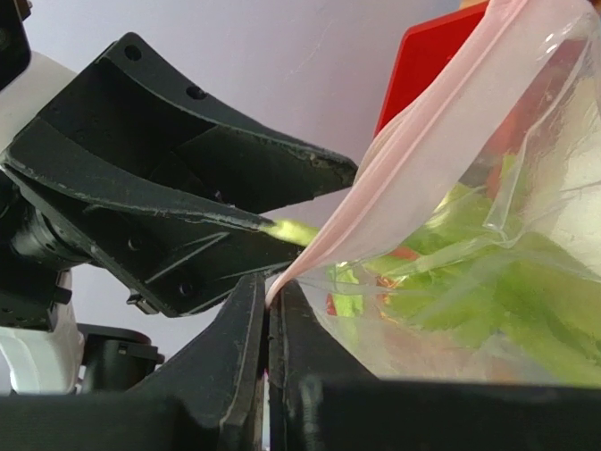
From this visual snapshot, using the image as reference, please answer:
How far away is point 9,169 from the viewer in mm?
207

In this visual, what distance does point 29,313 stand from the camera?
1.133 feet

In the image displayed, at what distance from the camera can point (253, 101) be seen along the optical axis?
877 millimetres

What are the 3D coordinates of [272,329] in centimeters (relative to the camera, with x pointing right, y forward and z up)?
(-0.5, 11.0, -2.0)

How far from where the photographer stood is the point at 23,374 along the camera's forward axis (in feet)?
1.553

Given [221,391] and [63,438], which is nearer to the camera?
[63,438]

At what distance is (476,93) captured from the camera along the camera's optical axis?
5.58 inches

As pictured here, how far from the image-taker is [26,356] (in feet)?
1.434

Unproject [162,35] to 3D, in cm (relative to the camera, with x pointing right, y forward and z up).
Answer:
(-19.8, 81.0, 27.3)

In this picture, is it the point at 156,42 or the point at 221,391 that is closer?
the point at 221,391

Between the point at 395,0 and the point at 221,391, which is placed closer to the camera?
the point at 221,391

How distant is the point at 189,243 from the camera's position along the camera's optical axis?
0.224 metres

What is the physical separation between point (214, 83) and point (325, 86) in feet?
0.568

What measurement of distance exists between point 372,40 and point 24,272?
705 millimetres

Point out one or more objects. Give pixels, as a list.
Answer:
- zipper [432,133]

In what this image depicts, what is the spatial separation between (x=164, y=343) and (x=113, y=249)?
0.742 metres

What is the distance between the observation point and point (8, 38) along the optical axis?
0.746ft

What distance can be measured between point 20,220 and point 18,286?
4.6cm
